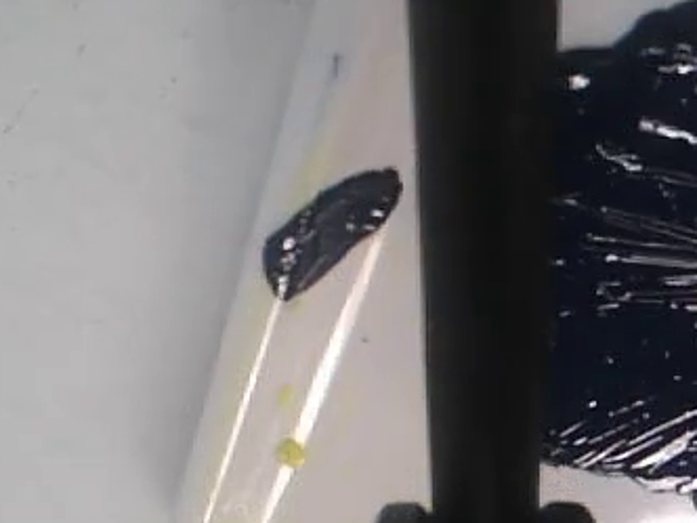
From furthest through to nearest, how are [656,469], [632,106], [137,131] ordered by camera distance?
[656,469], [137,131], [632,106]

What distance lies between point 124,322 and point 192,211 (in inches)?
1.19

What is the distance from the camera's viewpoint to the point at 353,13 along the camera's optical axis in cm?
13.2

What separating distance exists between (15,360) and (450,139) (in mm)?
126

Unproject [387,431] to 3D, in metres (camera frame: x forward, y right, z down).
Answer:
(0.187, 0.007, 0.031)

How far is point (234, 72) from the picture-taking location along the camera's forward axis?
0.14 metres

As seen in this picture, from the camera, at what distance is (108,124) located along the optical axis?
0.502ft

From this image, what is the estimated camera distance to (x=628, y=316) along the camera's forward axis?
0.16 m

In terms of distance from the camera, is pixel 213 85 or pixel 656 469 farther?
pixel 656 469

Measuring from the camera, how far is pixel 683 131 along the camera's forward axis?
5.21 inches

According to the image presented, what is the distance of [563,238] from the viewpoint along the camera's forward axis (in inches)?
5.85

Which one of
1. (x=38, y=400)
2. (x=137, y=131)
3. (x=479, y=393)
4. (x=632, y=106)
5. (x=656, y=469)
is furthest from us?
(x=38, y=400)

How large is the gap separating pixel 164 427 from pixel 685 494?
0.319ft

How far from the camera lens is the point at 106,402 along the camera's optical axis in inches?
7.74

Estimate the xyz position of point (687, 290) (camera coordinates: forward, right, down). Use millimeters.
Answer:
(150, 51, 4)

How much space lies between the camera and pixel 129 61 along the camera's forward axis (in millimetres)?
145

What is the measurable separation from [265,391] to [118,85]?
2.41 inches

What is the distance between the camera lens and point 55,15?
0.14 meters

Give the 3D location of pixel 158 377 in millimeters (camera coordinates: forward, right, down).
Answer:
(188, -33, 21)

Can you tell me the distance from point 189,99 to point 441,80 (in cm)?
6.5

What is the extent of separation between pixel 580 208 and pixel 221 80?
0.05 metres

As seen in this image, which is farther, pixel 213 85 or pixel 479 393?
pixel 213 85

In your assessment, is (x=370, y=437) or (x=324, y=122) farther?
(x=370, y=437)
